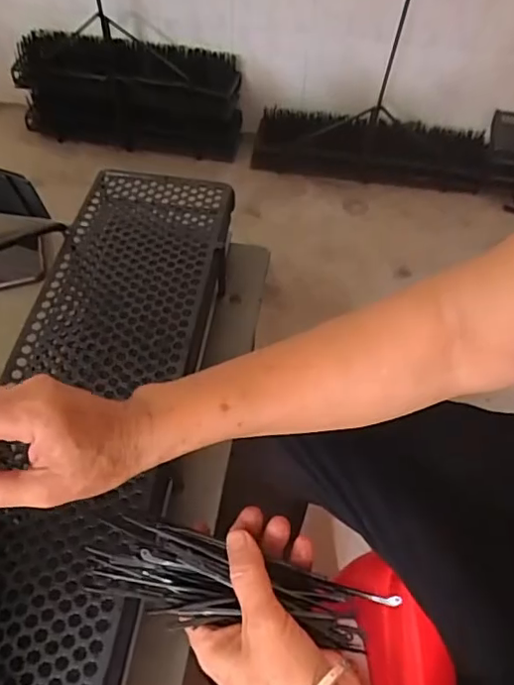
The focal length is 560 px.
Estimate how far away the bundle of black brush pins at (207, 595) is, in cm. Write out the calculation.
Opposite edges: (85, 549), (364, 638)
Real size ≈ 17.7 cm
Size in the image = √((364 - 85)² + (638 - 549)²) = 293 px
Distance from the camera = focal length · real size / size in the image = 560 · 17.7 / 293 = 33.8 cm
